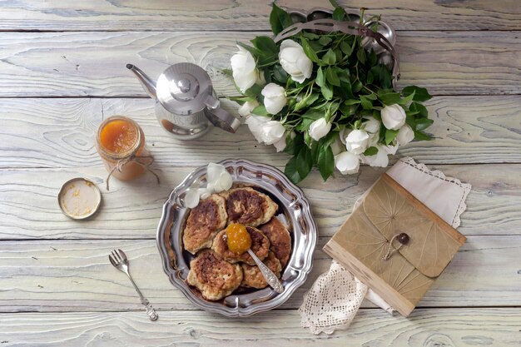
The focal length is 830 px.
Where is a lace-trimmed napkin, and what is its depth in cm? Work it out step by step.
Location: (344, 285)
Edge pixels: (310, 329), (444, 174)
Apparent size = sqrt((444 - 310)^2 + (329 - 174)^2) = 205 px
True size: about 32.1 cm
Distance from the camera = focal length * true size / apparent size = 830 * 32.1 / 205 = 130.0 cm
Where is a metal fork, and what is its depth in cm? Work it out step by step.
Location: (123, 267)
Edge pixels: (113, 250), (156, 319)
Apparent size = sqrt((156 - 113)^2 + (319 - 250)^2) = 81 px
True size: about 12.8 cm
Distance from the camera = focal length * true size / apparent size = 830 * 12.8 / 81 = 131.2 cm
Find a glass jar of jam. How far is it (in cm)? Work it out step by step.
Location: (122, 147)
Edge pixels: (110, 117), (135, 177)
Apparent size = sqrt((135 - 110)^2 + (177 - 117)^2) = 65 px
True size: about 9.9 cm
Distance from the camera = focal length * true size / apparent size = 830 * 9.9 / 65 = 126.4 cm
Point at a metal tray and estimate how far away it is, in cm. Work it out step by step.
Location: (286, 211)
Edge pixels: (161, 260), (311, 218)
Apparent size = sqrt((311 - 161)^2 + (260 - 218)^2) = 156 px
True size: about 24.3 cm
Distance from the camera = focal length * true size / apparent size = 830 * 24.3 / 156 = 129.3 cm
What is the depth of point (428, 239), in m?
1.290
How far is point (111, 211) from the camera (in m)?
1.314
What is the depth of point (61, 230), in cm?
130.7
